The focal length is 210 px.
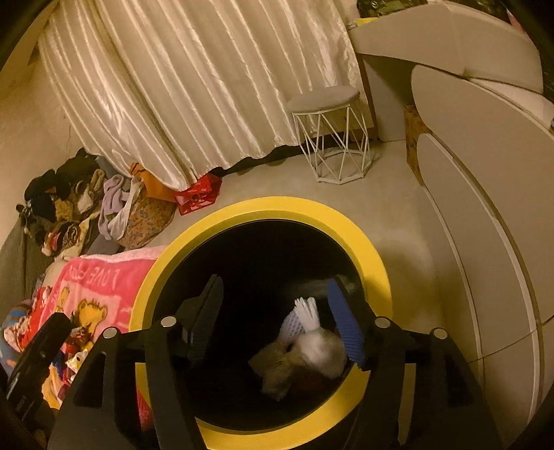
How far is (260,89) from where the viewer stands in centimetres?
100.5

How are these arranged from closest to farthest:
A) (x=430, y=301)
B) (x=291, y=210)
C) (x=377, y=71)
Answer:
(x=291, y=210)
(x=430, y=301)
(x=377, y=71)

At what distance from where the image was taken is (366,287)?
5.86 inches

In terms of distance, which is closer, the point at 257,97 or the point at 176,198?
the point at 257,97

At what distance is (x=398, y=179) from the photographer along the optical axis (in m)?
0.918

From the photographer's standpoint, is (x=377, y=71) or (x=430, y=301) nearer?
(x=430, y=301)

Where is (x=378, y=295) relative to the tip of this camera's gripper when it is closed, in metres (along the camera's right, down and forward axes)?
(0.074, 0.014, 0.008)

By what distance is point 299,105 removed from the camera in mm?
862

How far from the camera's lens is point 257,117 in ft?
3.751

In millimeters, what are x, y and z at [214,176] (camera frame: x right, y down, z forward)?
(-459, -377, 1508)

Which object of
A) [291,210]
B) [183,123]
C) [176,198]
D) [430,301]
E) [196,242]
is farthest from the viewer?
[176,198]

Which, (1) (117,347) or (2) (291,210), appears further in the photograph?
(2) (291,210)

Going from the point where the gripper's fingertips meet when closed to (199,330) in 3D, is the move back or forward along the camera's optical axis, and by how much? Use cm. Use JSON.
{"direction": "back", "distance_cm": 5.5}

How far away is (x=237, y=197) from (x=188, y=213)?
41.7cm

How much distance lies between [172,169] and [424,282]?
153.2 cm

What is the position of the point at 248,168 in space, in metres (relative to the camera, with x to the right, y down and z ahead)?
(-0.205, -0.433, 1.511)

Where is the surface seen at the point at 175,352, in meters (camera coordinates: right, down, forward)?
(-0.036, 0.045, 0.059)

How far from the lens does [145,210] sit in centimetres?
129.0

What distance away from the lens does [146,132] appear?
111.5 centimetres

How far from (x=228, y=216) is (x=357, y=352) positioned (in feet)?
0.751

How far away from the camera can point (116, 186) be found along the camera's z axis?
122.0 centimetres

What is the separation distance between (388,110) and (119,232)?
1.936 meters

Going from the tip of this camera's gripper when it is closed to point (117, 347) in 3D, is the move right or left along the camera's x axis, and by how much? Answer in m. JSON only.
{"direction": "left", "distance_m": 0.060}

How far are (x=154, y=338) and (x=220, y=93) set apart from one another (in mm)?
1287

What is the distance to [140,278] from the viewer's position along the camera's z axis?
0.294 metres

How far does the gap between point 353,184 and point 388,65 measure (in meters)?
0.728

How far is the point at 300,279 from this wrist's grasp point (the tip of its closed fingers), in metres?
0.150
